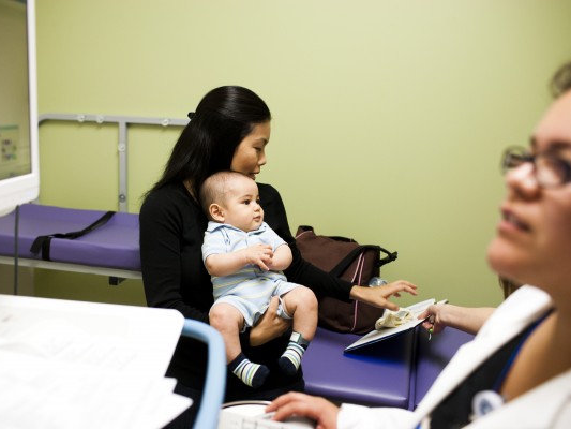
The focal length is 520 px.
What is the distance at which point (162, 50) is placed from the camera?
2342 millimetres

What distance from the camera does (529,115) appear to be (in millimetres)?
2207

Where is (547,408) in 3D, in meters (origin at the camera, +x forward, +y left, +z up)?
(0.61, -0.31, -0.23)

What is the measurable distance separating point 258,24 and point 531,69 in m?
1.17

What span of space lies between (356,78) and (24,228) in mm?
1472

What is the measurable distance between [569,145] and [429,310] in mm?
1122

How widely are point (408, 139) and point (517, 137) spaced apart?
0.46 meters

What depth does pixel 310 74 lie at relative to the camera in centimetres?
227

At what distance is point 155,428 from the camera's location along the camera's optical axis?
1.89 feet

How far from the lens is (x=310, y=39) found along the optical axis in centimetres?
225

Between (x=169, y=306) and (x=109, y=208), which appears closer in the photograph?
(x=169, y=306)

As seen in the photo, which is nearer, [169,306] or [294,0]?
[169,306]

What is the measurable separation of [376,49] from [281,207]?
941mm

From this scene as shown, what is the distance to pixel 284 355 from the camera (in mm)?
1372

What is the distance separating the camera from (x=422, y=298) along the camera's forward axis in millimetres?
2377

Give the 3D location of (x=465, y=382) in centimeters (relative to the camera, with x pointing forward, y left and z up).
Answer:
(79, -27, -25)

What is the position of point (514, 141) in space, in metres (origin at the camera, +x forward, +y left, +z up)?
(2.23, -0.98, 0.31)

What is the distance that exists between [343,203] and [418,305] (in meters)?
0.63

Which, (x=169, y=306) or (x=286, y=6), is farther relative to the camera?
(x=286, y=6)

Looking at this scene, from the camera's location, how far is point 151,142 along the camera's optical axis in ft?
7.93

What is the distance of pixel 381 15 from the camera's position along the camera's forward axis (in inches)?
86.3
